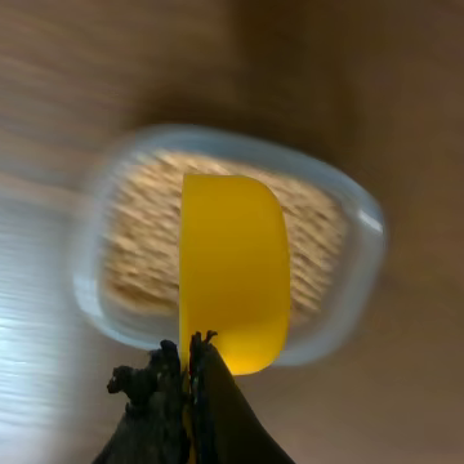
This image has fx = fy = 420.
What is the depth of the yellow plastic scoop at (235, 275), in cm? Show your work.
Physical size: about 3.2 cm
Edge pixels: (179, 275), (289, 275)
Apparent size = 289 - 179 = 110 px
Depth = focal length * physical size / apparent size = 420 * 3.2 / 110 = 12.2 cm
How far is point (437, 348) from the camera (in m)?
0.368
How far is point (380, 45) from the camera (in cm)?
27.2
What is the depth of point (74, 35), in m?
0.237
